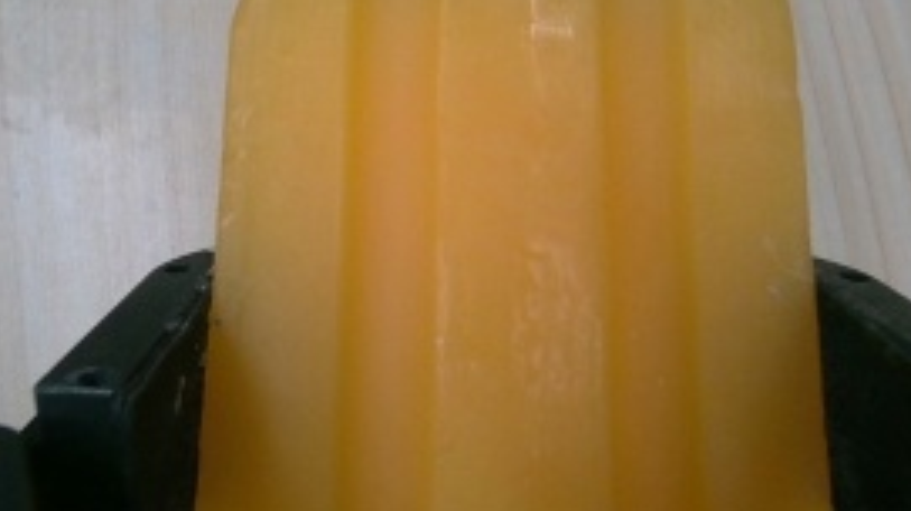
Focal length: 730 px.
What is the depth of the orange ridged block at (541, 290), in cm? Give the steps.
Real span ≈ 6.6 cm
Edge pixels: (216, 290), (811, 290)
Apparent span = 811 - 216 = 595 px
Depth = focal length * real span / apparent span = 730 * 6.6 / 595 = 8.1 cm
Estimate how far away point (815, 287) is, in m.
0.083
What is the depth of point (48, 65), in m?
0.214
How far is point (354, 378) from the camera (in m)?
0.078
